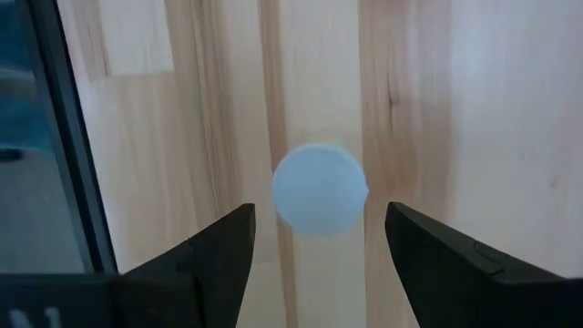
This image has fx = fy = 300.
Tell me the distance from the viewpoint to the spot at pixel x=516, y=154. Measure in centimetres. 13.2 centimetres from the camera.
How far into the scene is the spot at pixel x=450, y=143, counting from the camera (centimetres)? Depth: 13.4 centimetres.
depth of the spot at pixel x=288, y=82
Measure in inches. About 5.4 inches from the camera.
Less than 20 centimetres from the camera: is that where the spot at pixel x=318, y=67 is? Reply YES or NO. YES
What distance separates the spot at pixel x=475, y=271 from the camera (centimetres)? Looks like 6.0 centimetres.
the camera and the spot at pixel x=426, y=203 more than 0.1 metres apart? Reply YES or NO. YES
